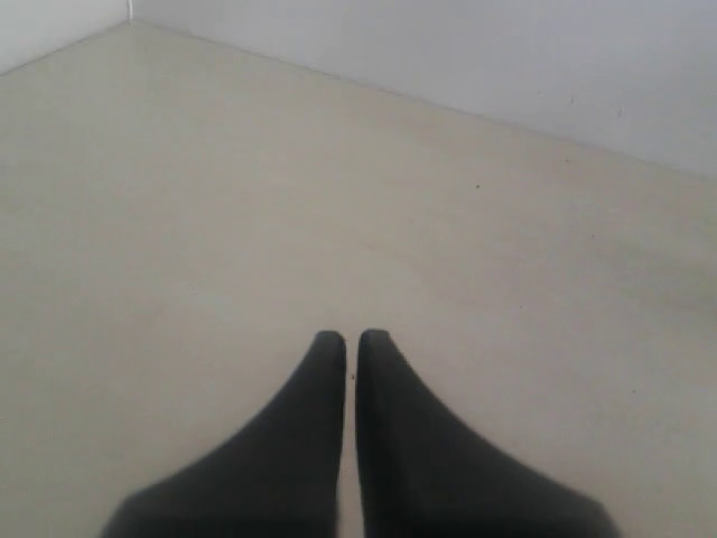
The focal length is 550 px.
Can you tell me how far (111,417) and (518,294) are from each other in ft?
0.932

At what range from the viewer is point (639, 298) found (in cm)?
44.0

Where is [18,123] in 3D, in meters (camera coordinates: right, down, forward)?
(-0.287, -0.102, 0.473)

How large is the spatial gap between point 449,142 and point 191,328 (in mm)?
373

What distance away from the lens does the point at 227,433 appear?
0.282m

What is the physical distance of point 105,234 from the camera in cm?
38.2

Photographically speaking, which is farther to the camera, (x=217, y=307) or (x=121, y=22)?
(x=121, y=22)

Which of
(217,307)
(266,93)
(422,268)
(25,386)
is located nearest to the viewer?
(25,386)

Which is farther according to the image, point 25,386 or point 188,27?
point 188,27

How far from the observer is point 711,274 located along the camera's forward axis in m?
0.489

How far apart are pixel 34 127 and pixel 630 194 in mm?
572

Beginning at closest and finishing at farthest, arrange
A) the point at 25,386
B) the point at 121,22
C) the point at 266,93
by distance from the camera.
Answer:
1. the point at 25,386
2. the point at 266,93
3. the point at 121,22

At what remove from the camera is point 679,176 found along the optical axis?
640 mm

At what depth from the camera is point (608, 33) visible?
571 mm

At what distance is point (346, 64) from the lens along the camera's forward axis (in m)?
0.667

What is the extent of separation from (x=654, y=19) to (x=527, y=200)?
0.733ft

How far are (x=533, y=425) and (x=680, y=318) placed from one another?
0.188m

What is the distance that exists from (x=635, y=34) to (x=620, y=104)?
0.076 m

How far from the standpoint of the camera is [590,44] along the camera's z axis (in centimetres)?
58.2

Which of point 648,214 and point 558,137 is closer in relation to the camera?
point 648,214

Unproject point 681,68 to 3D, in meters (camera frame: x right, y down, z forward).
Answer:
(0.334, -0.180, 0.573)

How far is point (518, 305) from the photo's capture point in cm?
40.5

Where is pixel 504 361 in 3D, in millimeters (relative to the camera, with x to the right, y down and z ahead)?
(96, 76, 357)
